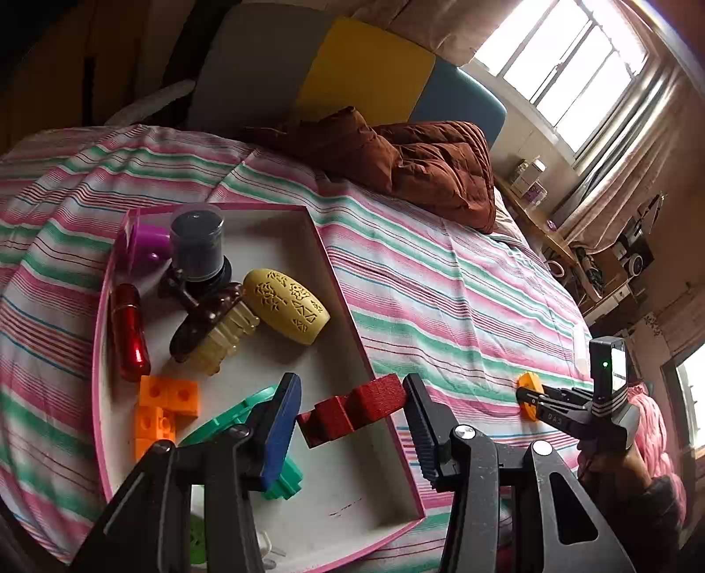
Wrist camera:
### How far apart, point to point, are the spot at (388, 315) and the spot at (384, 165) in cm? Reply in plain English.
Around 25.5 cm.

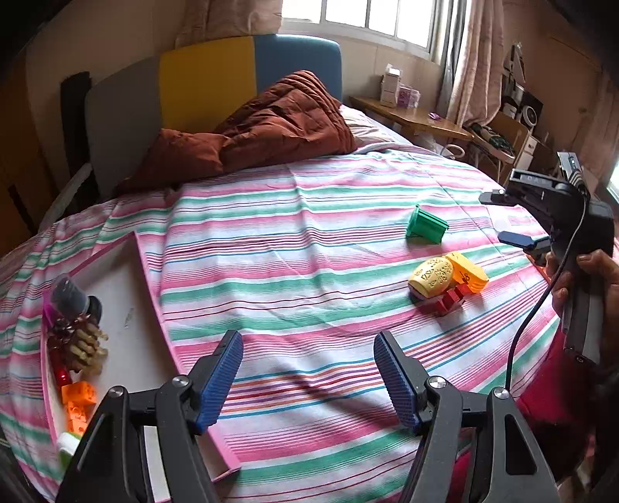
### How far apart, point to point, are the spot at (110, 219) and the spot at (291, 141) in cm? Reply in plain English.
Around 37.4 cm.

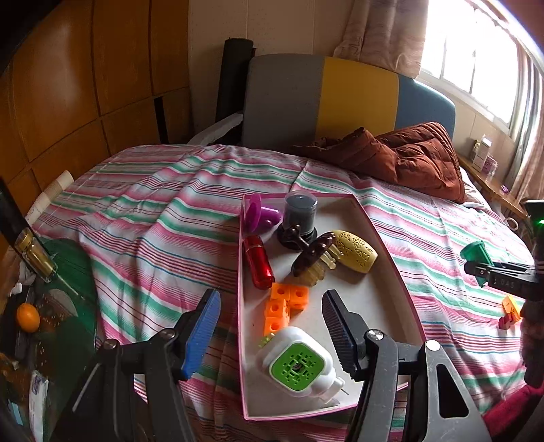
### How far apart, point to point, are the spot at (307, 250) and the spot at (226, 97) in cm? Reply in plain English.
Around 124.4 cm.

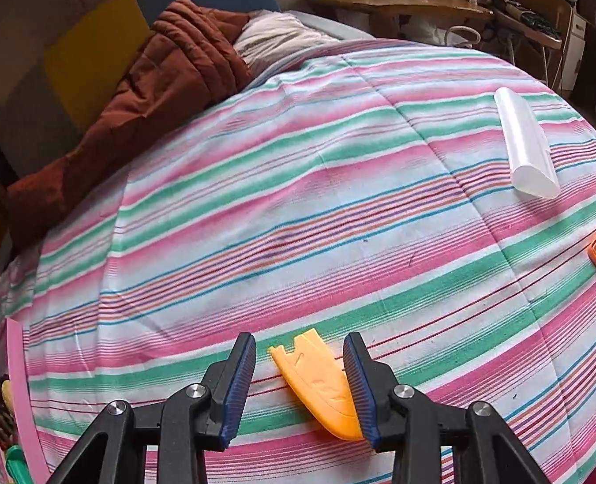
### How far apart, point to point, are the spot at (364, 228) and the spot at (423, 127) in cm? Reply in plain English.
Around 14.2 cm.

